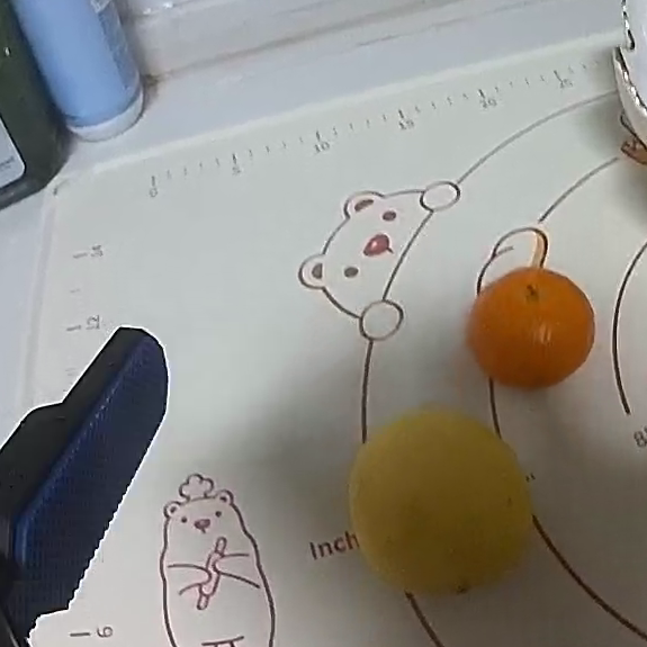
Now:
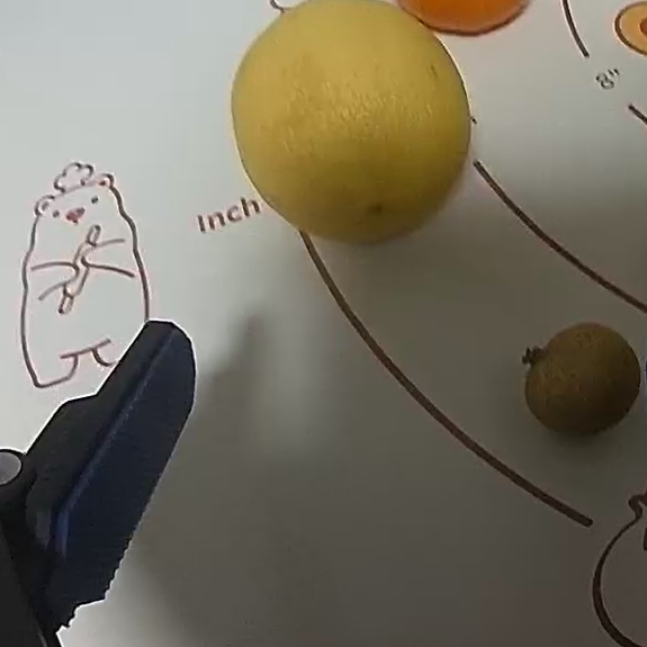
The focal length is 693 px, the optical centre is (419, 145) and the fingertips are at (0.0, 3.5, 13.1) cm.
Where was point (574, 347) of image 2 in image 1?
out of view
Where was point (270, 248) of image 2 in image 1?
[374, 585]
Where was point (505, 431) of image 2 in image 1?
out of view
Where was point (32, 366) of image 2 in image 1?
out of view
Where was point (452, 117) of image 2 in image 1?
[519, 520]
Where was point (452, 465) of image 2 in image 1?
out of view
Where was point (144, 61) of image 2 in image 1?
[249, 376]
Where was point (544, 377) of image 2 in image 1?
out of view
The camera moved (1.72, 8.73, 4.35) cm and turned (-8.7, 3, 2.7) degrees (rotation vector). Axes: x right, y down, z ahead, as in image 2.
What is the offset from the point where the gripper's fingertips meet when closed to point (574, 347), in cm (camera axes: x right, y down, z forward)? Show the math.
Same point in image 1: out of view, so can't triangulate
Depth ≈ 12.7 cm
Right of the camera ≈ 3.0 cm
Down from the camera ≈ 3.9 cm
Offset = (right, down, depth) - fingertips = (3.0, 3.9, 12.7) - (0.0, 3.5, 13.1) = (3.0, 0.4, -0.4) cm
If I closed now, would that point be between the fingertips? maybe
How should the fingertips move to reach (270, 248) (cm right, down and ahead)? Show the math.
Same point in image 1: (374, 585)
Lens distortion: too large to triangulate
Depth ≈ 17.3 cm
Right of the camera = (x - centre x) * depth / focal length = (270 - 419) * 17.3 / 693 = -3.7 cm
Down from the camera = (y - centre y) * depth / focal length = (248 - 145) * 17.3 / 693 = 2.6 cm
Offset = (right, down, depth) - fingertips = (-3.7, 2.6, 17.3) - (0.0, 3.5, 13.1) = (-3.7, -0.9, 4.2) cm
If I closed now, would that point be between the fingertips? no
